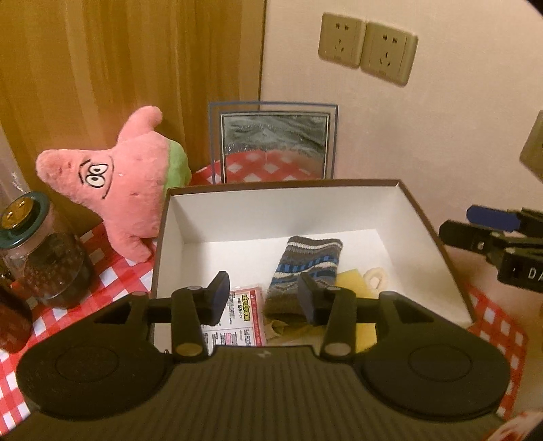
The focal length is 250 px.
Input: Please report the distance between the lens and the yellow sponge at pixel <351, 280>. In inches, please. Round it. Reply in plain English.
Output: 13 in or so.
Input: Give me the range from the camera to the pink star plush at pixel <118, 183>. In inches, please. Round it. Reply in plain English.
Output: It's 12 in away.
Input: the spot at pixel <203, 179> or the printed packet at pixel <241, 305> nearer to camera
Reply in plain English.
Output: The printed packet at pixel <241, 305> is nearer the lens.
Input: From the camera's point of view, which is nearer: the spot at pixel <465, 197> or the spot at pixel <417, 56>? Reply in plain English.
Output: The spot at pixel <417, 56>.
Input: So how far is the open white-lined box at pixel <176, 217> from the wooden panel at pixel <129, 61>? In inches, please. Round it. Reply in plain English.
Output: roughly 10 in
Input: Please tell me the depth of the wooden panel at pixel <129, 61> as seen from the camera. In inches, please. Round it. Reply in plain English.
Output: I'd estimate 11 in.
